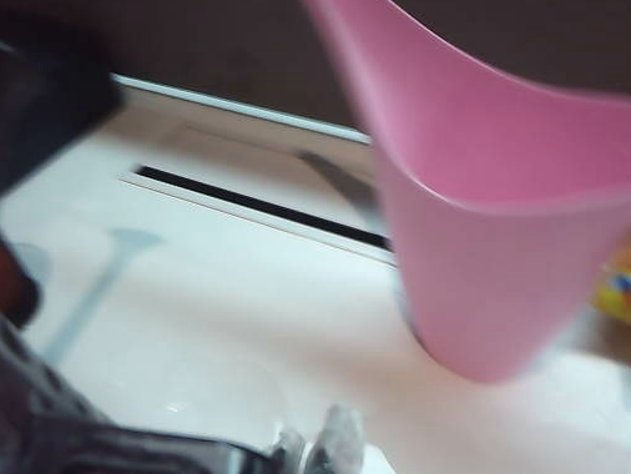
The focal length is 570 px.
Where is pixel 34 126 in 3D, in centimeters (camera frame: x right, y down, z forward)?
(-29.0, -11.4, 61.3)

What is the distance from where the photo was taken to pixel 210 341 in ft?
1.518

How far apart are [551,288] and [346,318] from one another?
200 mm

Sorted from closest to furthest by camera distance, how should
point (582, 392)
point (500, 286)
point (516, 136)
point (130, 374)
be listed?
point (500, 286) < point (516, 136) < point (582, 392) < point (130, 374)

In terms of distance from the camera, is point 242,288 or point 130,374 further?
point 242,288

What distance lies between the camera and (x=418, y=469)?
1.217 feet

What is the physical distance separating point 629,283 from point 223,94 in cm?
47.9

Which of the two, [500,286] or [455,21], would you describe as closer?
[500,286]

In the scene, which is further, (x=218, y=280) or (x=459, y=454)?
(x=218, y=280)

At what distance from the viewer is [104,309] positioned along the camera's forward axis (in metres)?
0.496

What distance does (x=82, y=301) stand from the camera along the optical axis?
506 millimetres

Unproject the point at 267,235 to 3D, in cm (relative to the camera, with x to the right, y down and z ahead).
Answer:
(-4.6, -0.2, 54.5)

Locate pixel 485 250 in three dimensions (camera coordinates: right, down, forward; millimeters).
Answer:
(88, 7, 287)

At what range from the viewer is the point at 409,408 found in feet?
1.320

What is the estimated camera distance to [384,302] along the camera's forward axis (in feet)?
1.550

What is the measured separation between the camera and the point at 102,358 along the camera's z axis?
46.1cm

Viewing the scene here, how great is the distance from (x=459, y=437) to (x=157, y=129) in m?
0.498

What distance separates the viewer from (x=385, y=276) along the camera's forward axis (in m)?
0.493

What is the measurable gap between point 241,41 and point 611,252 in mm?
453

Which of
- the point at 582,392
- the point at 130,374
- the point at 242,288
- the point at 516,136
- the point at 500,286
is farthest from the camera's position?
the point at 242,288

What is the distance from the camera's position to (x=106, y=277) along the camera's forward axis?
52.5 cm

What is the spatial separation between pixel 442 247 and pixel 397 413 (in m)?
0.152

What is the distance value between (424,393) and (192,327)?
0.641 feet
